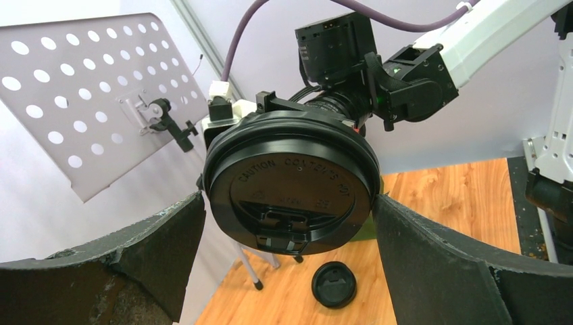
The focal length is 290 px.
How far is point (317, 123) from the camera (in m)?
0.119
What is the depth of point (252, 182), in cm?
12.8
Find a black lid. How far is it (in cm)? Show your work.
Pixel: (333, 279)
Opposite edges: (334, 261), (334, 307)
Span in pixels = 307 - 261 = 46 px
True span ≈ 9.2 cm
Depth = focal length × true span / span in pixels = 290 × 9.2 / 46 = 58.0 cm
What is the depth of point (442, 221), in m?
0.633
